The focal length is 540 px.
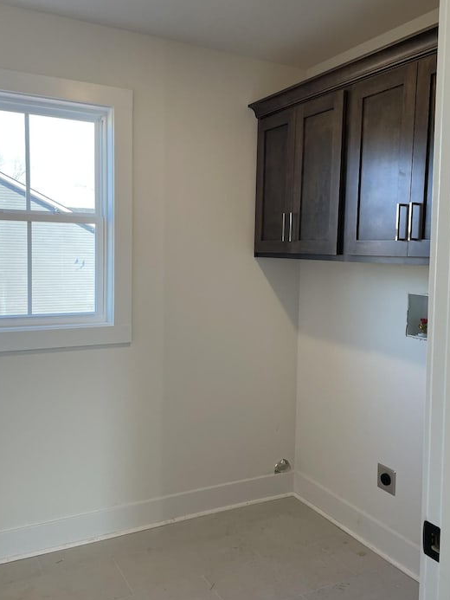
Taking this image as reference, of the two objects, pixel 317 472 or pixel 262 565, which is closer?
pixel 262 565

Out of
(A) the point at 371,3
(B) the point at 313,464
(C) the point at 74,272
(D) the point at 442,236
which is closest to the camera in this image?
(D) the point at 442,236

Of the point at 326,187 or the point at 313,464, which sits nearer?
the point at 326,187

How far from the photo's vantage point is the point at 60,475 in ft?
8.72

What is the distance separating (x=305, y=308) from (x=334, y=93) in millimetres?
1267

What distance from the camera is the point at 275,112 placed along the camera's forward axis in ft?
9.12

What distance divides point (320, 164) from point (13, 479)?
2.06 metres

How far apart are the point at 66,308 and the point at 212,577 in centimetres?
141

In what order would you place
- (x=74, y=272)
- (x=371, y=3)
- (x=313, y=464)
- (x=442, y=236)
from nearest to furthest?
(x=442, y=236) → (x=371, y=3) → (x=74, y=272) → (x=313, y=464)

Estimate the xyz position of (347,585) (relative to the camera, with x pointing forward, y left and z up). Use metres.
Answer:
(2.40, -0.54, -1.25)

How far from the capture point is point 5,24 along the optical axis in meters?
2.33

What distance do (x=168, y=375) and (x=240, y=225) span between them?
0.91 metres

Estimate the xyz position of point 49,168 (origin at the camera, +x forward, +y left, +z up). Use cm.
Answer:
(257, 85, 64)

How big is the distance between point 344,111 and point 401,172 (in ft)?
1.50

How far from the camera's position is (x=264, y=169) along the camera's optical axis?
292 centimetres

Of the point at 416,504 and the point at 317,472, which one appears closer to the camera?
the point at 416,504

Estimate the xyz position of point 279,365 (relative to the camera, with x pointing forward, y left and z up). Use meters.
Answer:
(3.20, -0.33, -0.39)

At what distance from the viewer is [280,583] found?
2.40 metres

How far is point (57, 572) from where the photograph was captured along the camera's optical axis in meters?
2.45

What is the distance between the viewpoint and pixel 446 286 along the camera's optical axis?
2.75 ft

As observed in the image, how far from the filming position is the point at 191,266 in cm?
287

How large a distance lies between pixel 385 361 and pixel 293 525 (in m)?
1.03

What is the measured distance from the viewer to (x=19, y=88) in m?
2.37
